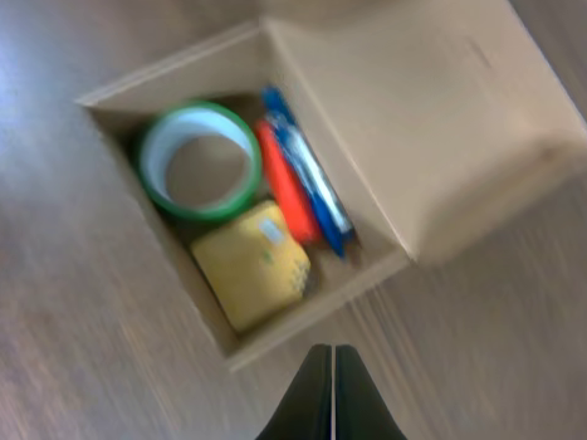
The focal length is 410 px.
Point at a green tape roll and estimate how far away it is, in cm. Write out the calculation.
Position in the image: (204, 118)
Edges: (138, 162), (260, 162)
Size in the image = 260 - 138 = 122 px
Physical size ≈ 9.0 cm
Depth = focal length × physical size / size in the image = 410 × 9.0 / 122 = 30.2 cm
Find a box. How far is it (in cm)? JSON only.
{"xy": [444, 126], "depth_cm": 29.2}
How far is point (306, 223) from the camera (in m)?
0.334
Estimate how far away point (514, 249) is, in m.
0.390
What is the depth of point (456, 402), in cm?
36.0
